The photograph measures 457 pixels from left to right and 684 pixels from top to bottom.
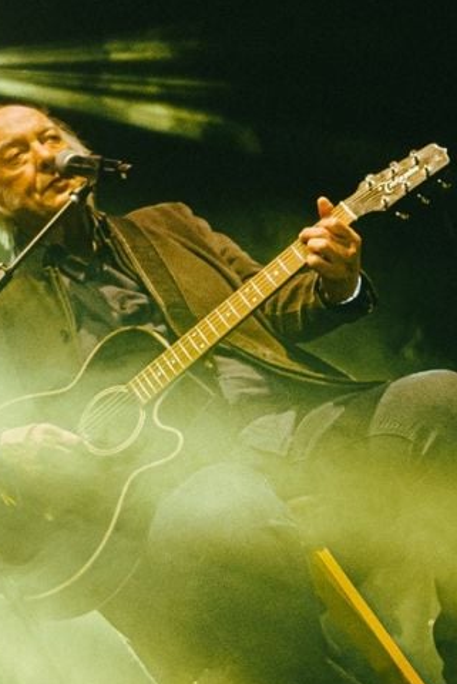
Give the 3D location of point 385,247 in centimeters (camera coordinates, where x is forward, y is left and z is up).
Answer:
(405, -72, 44)

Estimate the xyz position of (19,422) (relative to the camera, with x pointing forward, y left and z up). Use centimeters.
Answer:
(261, 61, -23)

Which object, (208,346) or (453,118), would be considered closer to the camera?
(208,346)

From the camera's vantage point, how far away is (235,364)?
2.72 metres

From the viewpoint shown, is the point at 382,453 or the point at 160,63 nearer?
the point at 382,453

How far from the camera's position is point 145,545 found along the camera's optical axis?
239 cm

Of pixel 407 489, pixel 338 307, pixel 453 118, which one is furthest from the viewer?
pixel 453 118

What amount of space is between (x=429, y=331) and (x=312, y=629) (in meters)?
1.92

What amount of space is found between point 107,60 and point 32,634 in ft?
10.8

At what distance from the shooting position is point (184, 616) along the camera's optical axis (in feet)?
7.65

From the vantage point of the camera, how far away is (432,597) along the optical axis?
2.45m

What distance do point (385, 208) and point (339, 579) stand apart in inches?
41.2

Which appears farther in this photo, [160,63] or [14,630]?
[160,63]

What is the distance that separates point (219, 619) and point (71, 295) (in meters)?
1.16

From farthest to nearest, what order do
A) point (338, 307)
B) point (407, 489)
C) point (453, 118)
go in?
point (453, 118) > point (338, 307) > point (407, 489)

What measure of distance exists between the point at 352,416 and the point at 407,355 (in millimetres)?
1606

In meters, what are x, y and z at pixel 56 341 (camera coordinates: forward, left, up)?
(2.83, 0.55, 0.00)

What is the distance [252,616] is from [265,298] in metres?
0.87

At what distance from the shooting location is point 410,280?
13.0 feet

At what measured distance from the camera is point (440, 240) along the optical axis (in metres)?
3.94

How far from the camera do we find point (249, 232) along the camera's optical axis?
4346 mm

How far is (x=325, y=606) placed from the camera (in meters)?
2.35

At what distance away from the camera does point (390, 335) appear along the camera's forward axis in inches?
156
